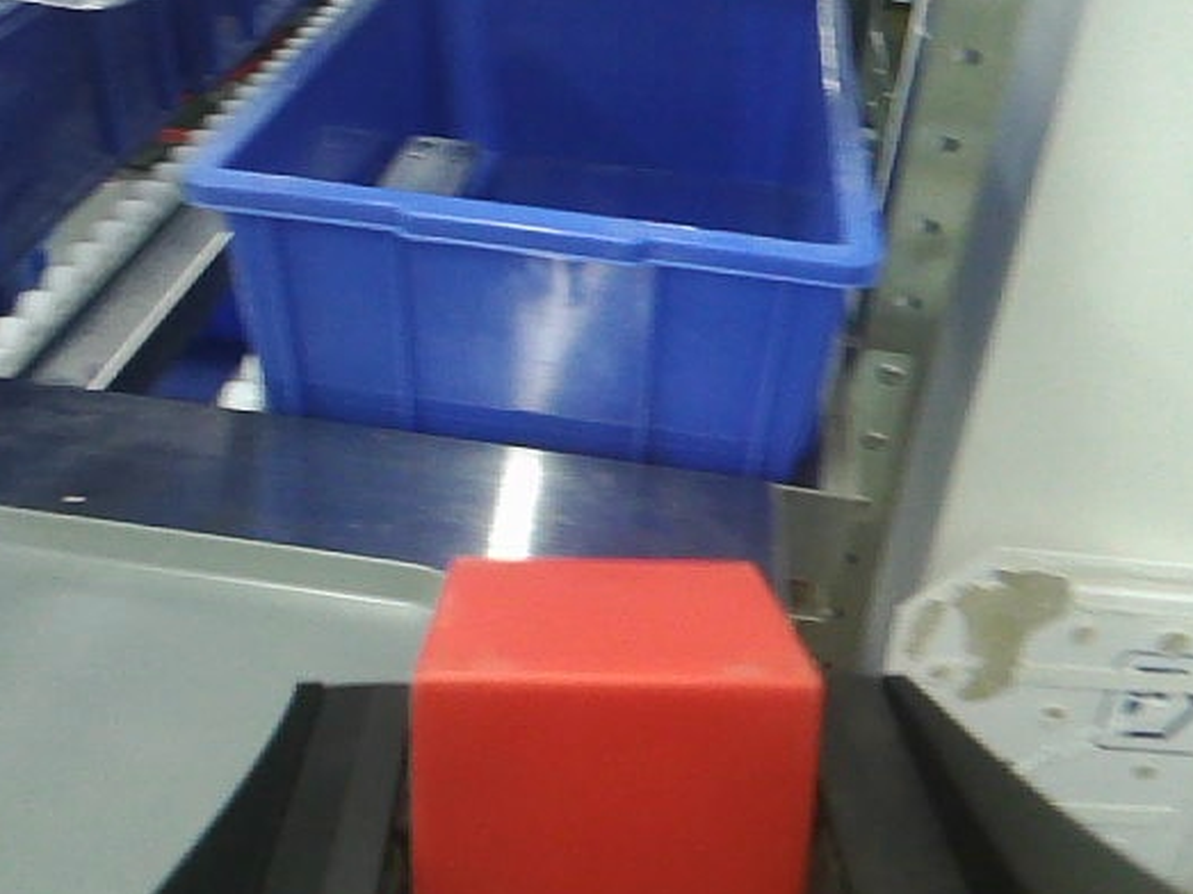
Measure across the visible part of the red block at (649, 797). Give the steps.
Physical size ≈ 3.2 cm
Edge pixels: (414, 797), (813, 797)
Size in pixels = 813 − 414 = 399 px
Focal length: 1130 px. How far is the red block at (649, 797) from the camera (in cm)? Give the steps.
Distance = focal length × physical size / size in pixels = 1130 × 3.2 / 399 = 9.1 cm
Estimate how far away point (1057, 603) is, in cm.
90.5
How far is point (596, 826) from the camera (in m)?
0.092
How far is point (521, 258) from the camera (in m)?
0.574
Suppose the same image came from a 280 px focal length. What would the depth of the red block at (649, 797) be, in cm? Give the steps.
Distance = focal length × physical size / size in pixels = 280 × 3.2 / 399 = 2.2 cm
